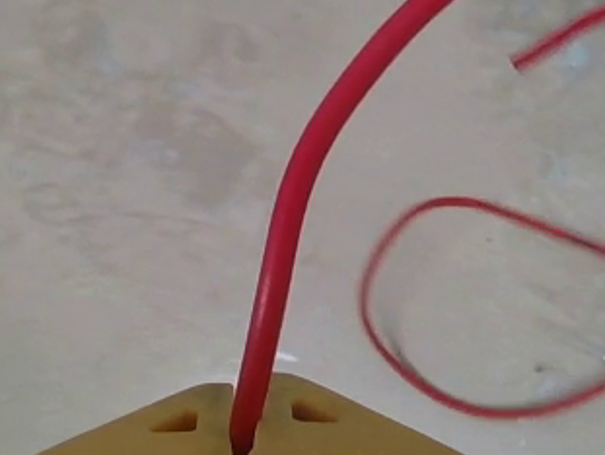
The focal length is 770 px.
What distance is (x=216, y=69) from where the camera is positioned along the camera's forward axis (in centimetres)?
35.2

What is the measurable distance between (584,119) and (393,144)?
0.237 ft

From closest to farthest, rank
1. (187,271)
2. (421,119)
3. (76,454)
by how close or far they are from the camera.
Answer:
(76,454) → (421,119) → (187,271)

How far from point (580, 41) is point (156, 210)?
19.7 cm

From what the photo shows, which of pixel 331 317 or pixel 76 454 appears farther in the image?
pixel 331 317

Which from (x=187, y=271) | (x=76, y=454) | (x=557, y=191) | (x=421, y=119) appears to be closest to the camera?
(x=76, y=454)

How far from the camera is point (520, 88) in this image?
0.969 ft

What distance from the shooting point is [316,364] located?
12.71 inches

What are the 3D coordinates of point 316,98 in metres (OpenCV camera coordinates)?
(0.006, -0.056, 0.330)

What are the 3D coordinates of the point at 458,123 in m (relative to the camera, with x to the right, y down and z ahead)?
(0.061, -0.041, 0.304)

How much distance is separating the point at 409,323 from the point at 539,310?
1.92 inches

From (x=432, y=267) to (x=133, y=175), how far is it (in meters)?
0.152

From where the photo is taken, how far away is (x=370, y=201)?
317mm

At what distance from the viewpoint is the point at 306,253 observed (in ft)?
1.075

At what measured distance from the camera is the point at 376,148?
0.317 metres

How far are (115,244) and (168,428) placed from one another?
29.8 cm

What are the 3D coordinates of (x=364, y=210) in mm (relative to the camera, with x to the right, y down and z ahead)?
(25, -7, 318)

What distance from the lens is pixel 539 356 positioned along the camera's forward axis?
288 millimetres

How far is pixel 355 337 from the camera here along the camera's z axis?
31.7cm

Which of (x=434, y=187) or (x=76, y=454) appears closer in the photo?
(x=76, y=454)

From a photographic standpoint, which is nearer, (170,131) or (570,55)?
(570,55)

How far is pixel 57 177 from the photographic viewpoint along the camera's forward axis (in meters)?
0.388

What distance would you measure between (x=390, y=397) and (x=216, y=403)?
23.1 cm
